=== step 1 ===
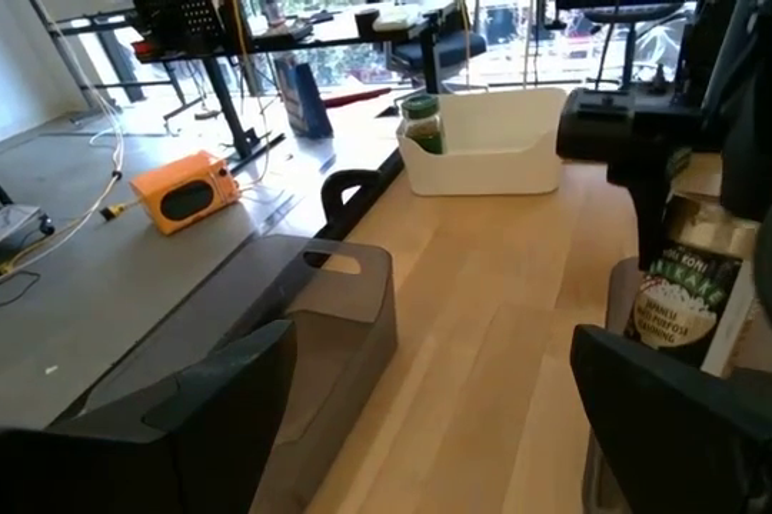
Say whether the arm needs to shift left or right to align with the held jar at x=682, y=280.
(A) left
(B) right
B
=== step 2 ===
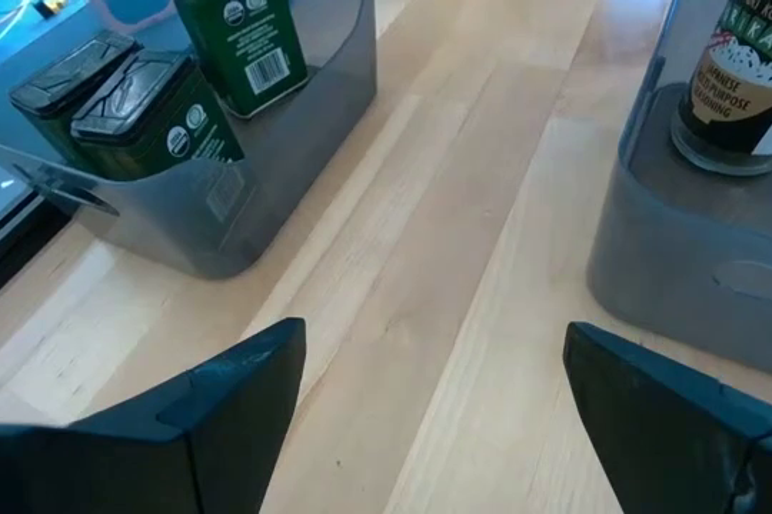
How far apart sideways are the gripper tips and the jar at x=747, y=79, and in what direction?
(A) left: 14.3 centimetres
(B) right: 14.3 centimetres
B
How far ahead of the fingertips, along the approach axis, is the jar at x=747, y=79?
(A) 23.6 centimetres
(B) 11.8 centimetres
B
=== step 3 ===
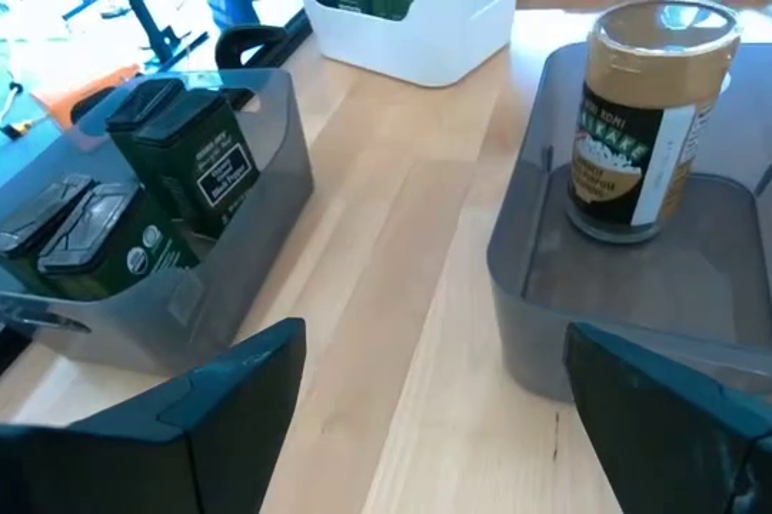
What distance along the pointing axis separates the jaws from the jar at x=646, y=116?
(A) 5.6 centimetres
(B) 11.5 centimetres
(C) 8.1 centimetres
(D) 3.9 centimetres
B
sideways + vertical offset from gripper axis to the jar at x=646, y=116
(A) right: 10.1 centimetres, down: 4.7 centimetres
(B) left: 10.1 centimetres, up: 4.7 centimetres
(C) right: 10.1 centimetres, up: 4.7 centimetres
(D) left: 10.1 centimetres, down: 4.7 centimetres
C
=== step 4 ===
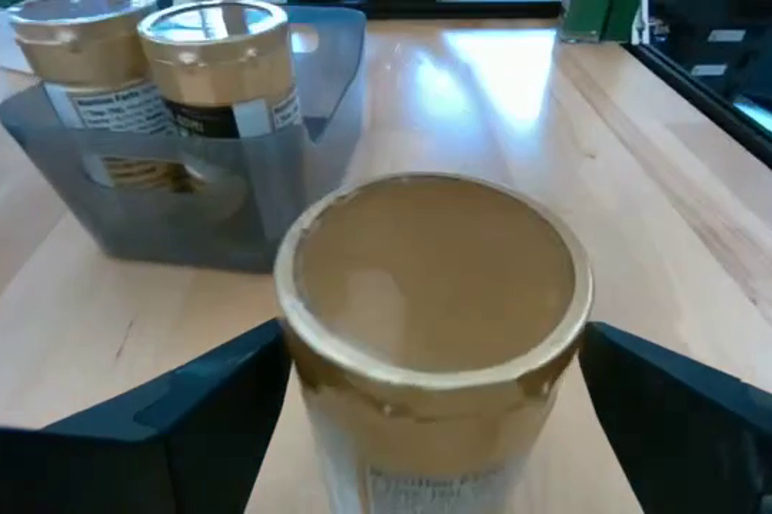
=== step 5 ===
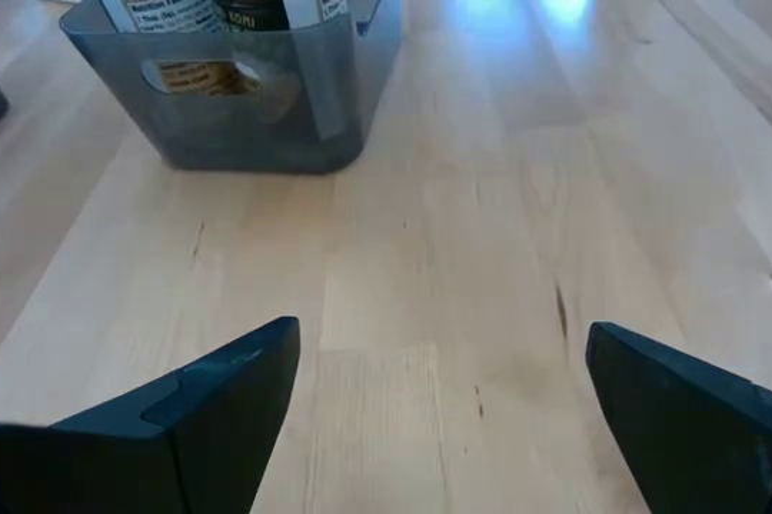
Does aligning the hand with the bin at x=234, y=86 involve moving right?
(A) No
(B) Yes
A
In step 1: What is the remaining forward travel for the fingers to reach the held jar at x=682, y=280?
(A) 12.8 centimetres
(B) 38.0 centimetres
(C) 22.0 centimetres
A
